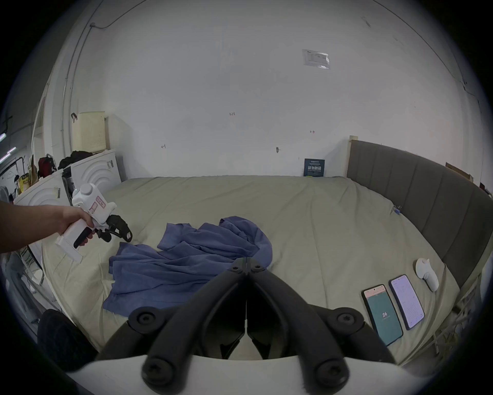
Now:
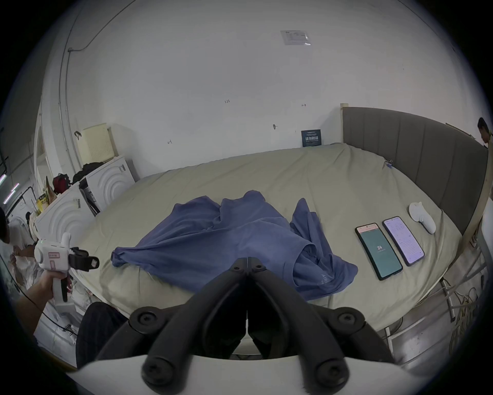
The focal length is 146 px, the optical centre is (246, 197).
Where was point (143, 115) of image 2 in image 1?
[143, 112]
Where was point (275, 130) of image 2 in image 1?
[277, 154]
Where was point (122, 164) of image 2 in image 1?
[111, 159]
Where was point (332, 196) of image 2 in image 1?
[339, 246]
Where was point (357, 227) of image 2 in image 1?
[364, 291]
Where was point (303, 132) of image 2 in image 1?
[306, 160]
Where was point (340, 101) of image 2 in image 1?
[349, 133]
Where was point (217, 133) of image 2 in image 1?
[216, 146]
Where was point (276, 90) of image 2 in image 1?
[286, 111]
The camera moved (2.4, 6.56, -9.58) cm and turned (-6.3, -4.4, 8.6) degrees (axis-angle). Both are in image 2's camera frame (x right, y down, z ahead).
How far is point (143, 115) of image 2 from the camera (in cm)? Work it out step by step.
Same point in image 1: (143, 112)
Lens distortion: too large to triangulate
Depth ≈ 107.8 cm
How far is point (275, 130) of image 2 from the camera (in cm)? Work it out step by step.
Same point in image 1: (277, 154)
Lens distortion: too large to triangulate
Depth ≈ 111.1 cm
